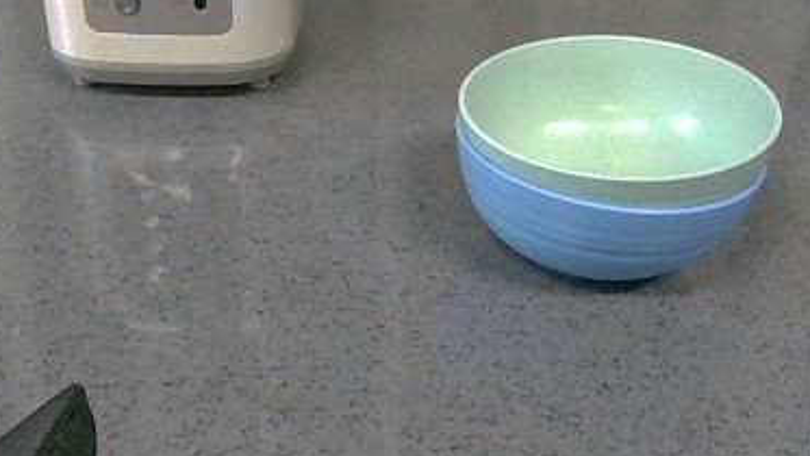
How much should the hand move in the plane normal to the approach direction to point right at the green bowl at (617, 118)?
Right by 12.0 cm, down by 9.9 cm
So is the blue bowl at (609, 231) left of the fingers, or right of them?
Right
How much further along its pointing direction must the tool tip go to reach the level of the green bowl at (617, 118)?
Around 33.5 cm
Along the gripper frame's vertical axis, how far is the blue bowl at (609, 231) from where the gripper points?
Down by 10.1 cm
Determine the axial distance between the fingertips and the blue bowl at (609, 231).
Around 22.2 cm
